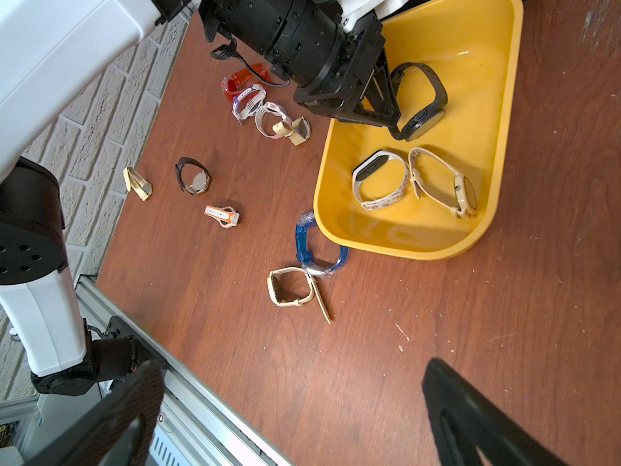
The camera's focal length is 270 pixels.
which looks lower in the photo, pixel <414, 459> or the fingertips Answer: Pixel <414, 459> is lower in the photo.
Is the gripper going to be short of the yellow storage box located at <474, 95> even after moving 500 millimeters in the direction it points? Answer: No.
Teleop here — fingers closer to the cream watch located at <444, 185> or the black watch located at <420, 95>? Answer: The cream watch is nearest.
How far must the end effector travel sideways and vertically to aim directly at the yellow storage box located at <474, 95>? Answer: Move the gripper 192 millimeters right and 78 millimeters up.
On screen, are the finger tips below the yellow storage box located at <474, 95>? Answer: Yes.
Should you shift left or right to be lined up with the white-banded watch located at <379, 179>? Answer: Going by the photo, right.
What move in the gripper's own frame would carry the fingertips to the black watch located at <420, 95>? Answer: The fingertips will meet the black watch located at <420, 95> after a gripper-frame move of 147 millimeters right, 76 millimeters up and 292 millimeters forward.
